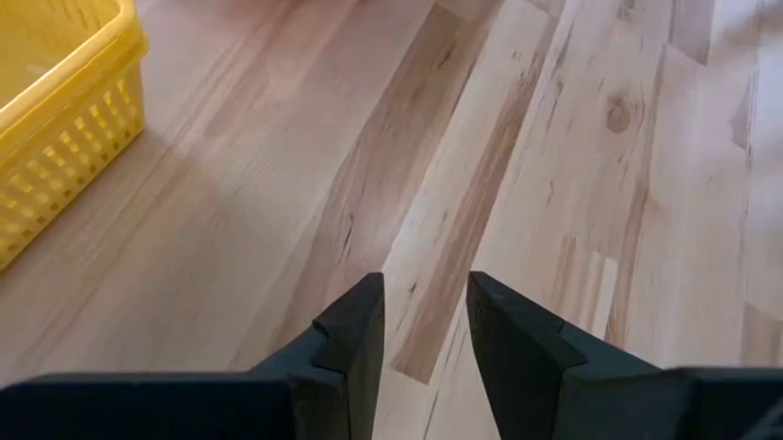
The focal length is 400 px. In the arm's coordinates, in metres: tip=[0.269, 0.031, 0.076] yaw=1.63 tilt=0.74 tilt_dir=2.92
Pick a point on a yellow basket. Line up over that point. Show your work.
Yellow basket: pixel (44, 153)
Going straight down, the gripper lands at: (369, 326)
Offset right in the image ≈ -0.128 m
Offset up in the image ≈ 0.053 m
Image right, in the arm's axes = (cos(yaw), sin(yaw)) = (cos(1.63), sin(1.63)) = (-0.059, 0.998)
Image up, in the arm's axes = (-sin(yaw), cos(yaw)) = (-0.998, -0.059)
Move = offset right × image right + offset up × image up = -0.128 × (-0.059, 0.998) + 0.053 × (-0.998, -0.059) = (-0.045, -0.131) m
New position = tip + move = (0.269, 0.031) + (-0.045, -0.131) = (0.224, -0.100) m
Distance to move = √((-0.045)² + (-0.131)²) = 0.139 m
Lined up before the move (within 0.02 m)? 0.139 ≥ 0.02, so no
